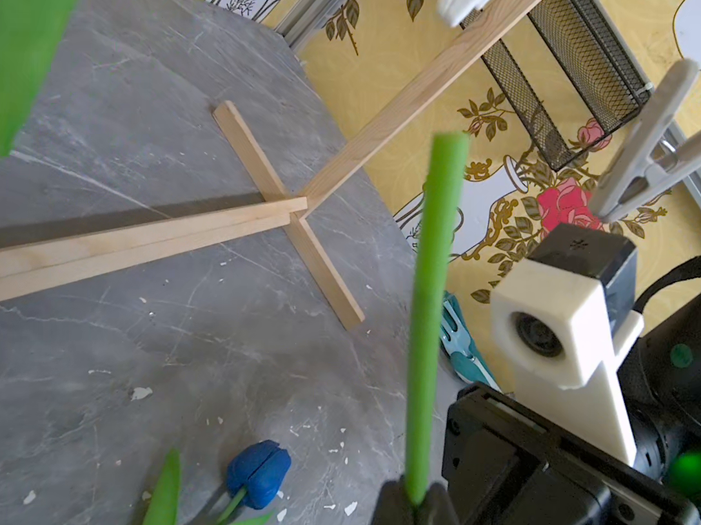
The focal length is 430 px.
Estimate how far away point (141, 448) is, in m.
0.263
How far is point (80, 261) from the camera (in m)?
0.250
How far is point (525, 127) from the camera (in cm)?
68.4
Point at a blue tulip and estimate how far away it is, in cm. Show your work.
Pixel: (259, 473)
Edges: (237, 454), (279, 492)
Apparent size = sqrt((279 - 237)^2 + (492 - 454)^2) = 57 px
Actual size ≈ 3.7 cm
Distance = focal length * actual size / apparent size = 430 * 3.7 / 57 = 27.9 cm
